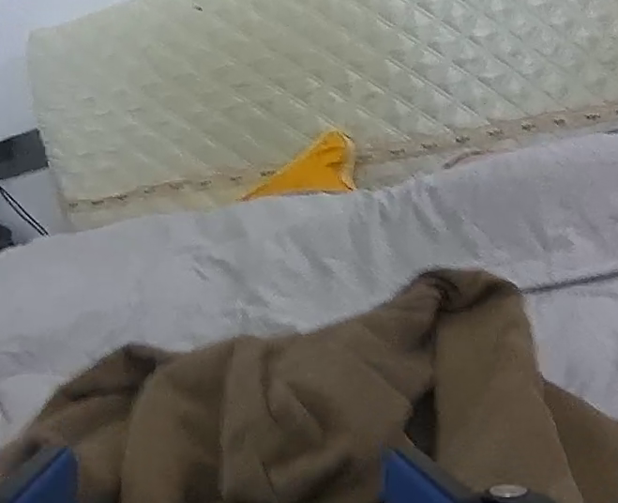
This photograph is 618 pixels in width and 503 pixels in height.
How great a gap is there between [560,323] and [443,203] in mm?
239

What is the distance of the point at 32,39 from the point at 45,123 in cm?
18.0

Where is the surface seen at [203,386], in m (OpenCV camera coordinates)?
(-0.091, 0.116, 0.595)

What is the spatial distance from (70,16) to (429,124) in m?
0.801

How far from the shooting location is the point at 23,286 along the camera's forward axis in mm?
1033

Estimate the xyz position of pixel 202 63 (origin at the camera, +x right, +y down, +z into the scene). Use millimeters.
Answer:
(-192, -350, 1257)

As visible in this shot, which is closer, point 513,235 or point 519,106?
point 513,235

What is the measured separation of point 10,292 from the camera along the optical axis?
1025mm

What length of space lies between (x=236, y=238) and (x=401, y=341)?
0.477 meters

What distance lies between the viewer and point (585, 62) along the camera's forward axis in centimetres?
113.5

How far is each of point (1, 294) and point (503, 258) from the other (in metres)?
0.744

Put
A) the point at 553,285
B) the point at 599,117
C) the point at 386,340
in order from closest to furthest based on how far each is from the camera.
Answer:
the point at 386,340 → the point at 553,285 → the point at 599,117

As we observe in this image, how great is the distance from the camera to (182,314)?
924 mm

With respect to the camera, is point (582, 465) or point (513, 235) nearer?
point (582, 465)

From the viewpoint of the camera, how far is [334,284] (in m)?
0.897

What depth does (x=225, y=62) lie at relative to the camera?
1.248 metres

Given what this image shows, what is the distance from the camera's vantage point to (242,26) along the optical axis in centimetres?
123.1

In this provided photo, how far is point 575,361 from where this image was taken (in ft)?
2.145

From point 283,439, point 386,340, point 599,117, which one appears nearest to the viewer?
point 283,439

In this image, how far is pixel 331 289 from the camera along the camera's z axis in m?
0.895

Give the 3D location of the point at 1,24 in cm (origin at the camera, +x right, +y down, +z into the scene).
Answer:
(-68.1, -52.9, 142.5)

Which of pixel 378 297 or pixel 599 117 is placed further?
pixel 599 117

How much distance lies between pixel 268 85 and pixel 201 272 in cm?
42.4
